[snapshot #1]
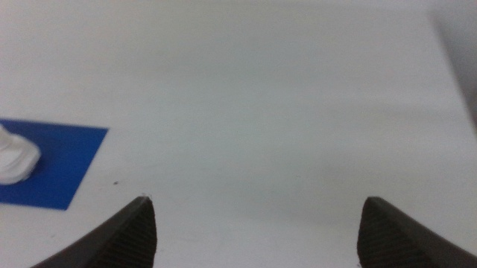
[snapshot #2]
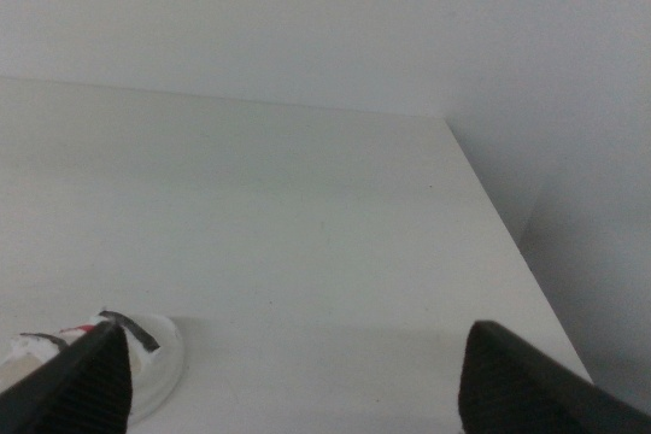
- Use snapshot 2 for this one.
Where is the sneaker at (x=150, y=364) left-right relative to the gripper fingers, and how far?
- It's 67 mm left.
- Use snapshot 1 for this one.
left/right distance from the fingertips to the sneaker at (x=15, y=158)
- 218 mm left, more or less.
